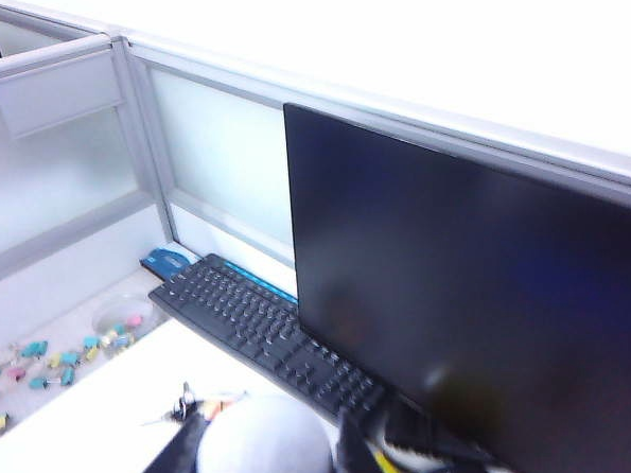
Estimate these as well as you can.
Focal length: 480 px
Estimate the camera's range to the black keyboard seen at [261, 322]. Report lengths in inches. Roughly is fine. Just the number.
29
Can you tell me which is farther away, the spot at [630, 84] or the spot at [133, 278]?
spot at [133, 278]
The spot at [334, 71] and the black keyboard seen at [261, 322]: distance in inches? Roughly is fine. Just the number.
15
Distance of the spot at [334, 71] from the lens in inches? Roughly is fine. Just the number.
22
